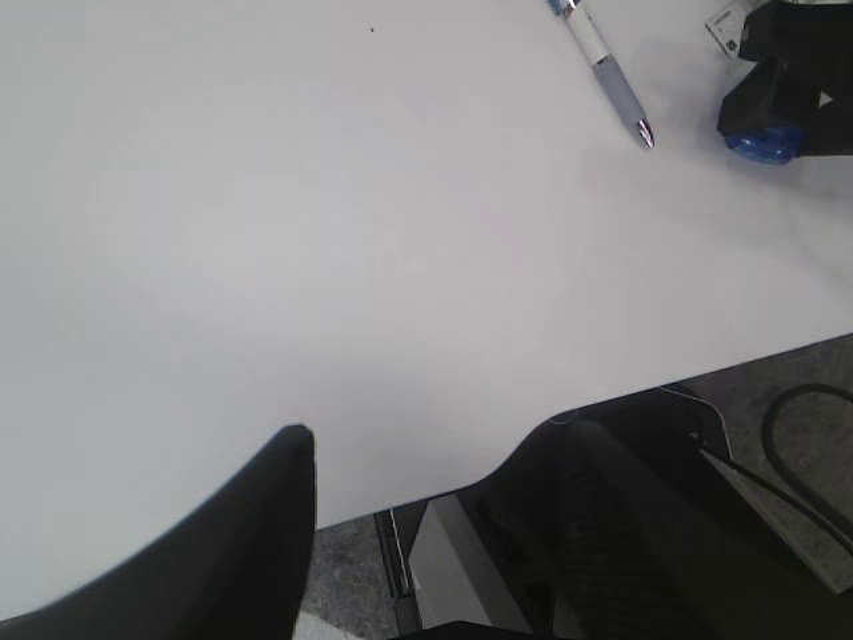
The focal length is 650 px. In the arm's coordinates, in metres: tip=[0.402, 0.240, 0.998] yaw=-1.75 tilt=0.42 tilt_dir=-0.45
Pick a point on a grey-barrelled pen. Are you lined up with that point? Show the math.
Grey-barrelled pen: at (600, 52)
Spot straight below the gripper: (382, 371)
Offset right in the picture ≈ 0.118 m
Offset up in the picture ≈ 0.176 m
Picture right, in the arm's axes = (cos(yaw), sin(yaw)) = (cos(-1.75), sin(-1.75)) = (-0.178, -0.984)
Picture up, in the arm's axes = (-sin(yaw), cos(yaw)) = (0.984, -0.178)
Move = offset right × picture right + offset up × picture up = 0.118 × (-0.178, -0.984) + 0.176 × (0.984, -0.178) = (0.152, -0.147) m
Target = tip + move = (0.402, 0.240) + (0.152, -0.147) = (0.554, 0.093) m
Distance to move = √(0.152² + (-0.147)²) = 0.211 m
Lined up (within 0.02 m)? 0.211 ≥ 0.02, so no
